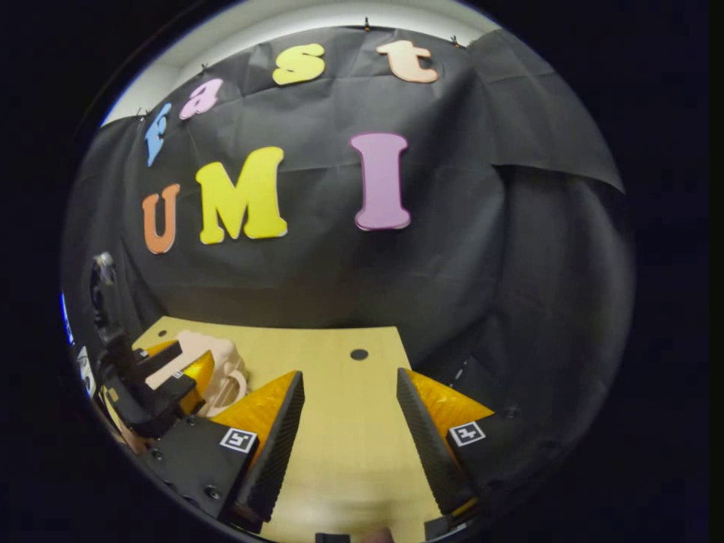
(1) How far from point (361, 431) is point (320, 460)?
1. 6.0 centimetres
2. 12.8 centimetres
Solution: 2.
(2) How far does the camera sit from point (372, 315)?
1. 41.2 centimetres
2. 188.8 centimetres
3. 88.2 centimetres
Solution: 3.
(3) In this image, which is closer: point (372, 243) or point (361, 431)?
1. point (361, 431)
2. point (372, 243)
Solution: 1.
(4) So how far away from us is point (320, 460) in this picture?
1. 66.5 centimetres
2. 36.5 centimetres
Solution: 2.
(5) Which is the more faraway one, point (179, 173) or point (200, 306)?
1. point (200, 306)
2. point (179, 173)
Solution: 1.
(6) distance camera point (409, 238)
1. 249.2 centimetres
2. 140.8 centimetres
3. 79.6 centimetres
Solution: 3.
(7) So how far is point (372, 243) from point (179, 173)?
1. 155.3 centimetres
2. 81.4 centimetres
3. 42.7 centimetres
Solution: 2.
